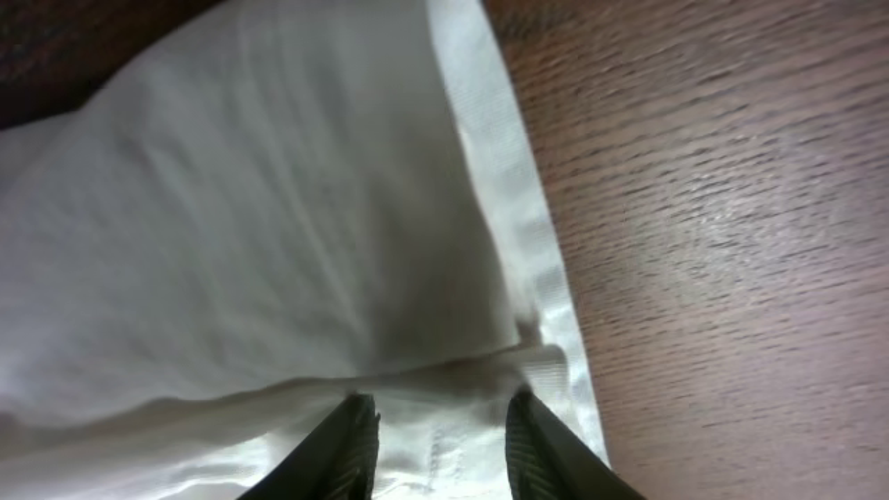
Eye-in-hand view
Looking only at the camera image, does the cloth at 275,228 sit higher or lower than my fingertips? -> The cloth at 275,228 is higher in the camera image.
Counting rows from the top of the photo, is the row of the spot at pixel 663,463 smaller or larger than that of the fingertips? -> The row number is larger for the spot at pixel 663,463.
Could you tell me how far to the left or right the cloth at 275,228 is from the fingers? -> That's 30 millimetres to the left.
